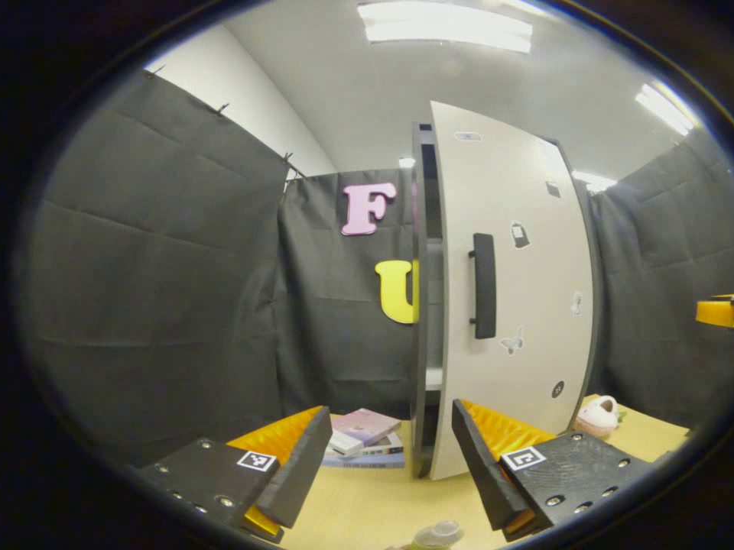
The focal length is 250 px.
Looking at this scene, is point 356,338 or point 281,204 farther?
point 281,204

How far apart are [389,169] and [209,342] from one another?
1273 mm

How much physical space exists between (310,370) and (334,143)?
8.853ft

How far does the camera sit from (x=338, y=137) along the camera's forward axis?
239.1 centimetres

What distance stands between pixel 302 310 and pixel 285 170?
3.066ft

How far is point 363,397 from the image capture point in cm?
92.3

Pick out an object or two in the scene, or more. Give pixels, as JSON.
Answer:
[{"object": "cabinet door", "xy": [509, 290]}, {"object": "counter", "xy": [371, 504]}, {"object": "pale cap", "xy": [439, 534]}]

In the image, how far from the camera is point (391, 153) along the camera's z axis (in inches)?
105.81

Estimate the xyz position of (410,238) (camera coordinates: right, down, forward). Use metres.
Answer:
(0.199, -0.192, 1.110)

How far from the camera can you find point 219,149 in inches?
29.46

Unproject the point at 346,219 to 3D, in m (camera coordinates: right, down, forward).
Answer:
(-0.105, -0.319, 1.208)

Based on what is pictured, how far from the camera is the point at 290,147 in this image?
6.082 ft

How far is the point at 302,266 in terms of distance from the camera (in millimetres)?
1113

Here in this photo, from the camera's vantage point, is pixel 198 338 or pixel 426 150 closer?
pixel 426 150

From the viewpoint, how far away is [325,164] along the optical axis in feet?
8.694

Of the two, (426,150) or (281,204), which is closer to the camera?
(426,150)

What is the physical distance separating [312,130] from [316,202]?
1.705m

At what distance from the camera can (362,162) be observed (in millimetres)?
2918
